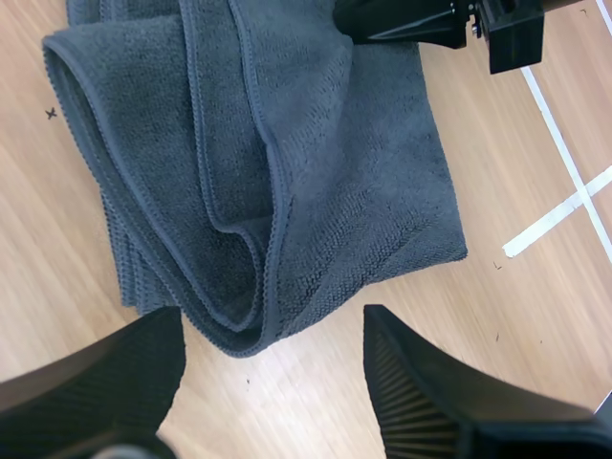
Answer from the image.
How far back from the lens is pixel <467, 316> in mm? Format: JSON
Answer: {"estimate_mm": 249}
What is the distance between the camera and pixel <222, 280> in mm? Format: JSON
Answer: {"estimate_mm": 167}
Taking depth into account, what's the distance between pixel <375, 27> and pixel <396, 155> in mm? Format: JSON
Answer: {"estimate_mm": 77}
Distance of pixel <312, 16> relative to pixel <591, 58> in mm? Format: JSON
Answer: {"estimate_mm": 317}
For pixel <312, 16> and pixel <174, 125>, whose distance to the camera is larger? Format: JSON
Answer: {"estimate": "pixel <312, 16>"}
